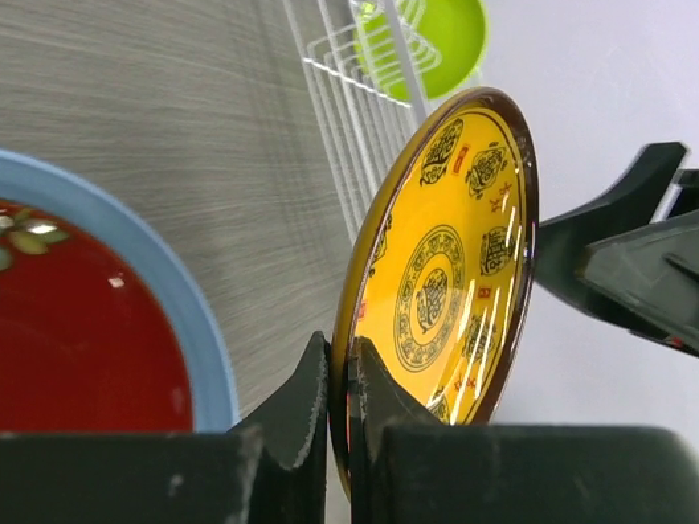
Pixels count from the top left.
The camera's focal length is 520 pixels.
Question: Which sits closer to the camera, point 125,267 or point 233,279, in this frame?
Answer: point 125,267

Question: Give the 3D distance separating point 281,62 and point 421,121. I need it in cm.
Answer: 14.9

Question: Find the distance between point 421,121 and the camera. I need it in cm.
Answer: 37.8

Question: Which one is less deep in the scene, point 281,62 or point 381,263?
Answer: point 381,263

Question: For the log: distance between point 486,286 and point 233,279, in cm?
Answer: 16.2

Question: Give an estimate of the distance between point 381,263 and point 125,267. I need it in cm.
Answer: 12.2

